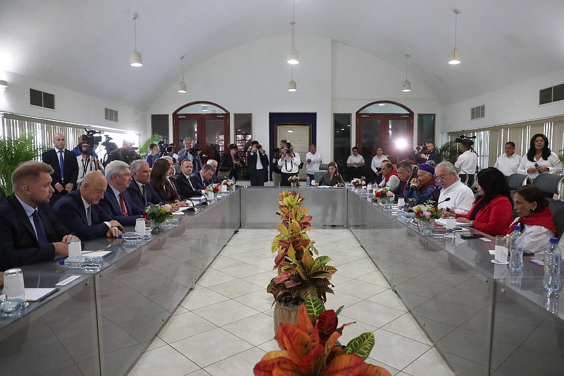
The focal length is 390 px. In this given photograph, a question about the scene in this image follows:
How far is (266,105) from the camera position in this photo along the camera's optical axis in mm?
11594

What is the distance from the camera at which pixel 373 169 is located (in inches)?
449

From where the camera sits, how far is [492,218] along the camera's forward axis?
3.05m

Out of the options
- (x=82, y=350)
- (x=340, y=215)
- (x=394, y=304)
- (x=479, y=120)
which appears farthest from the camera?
(x=479, y=120)

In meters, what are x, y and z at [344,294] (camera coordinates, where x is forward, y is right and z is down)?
(3.62, 0.57, 0.98)

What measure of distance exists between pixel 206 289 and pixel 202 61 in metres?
9.27

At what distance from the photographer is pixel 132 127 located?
11023 millimetres

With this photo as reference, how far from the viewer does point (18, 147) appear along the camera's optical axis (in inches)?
202

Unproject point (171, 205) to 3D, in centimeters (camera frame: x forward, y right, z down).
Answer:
(388, -108, 17)

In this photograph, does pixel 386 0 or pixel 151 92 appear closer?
pixel 386 0

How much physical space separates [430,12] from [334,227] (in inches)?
176

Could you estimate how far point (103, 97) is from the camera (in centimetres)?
920

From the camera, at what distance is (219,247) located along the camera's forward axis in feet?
16.9

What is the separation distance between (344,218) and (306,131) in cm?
537

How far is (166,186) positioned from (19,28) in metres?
3.32

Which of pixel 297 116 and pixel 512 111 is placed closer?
pixel 512 111

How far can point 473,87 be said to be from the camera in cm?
935

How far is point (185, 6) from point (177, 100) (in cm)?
433

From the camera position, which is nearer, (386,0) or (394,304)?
(394,304)

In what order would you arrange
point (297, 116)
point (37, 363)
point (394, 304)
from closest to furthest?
1. point (37, 363)
2. point (394, 304)
3. point (297, 116)

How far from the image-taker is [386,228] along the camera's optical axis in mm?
4059

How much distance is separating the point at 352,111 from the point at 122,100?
6483mm

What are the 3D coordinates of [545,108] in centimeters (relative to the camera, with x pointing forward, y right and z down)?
(707, 472, -143)
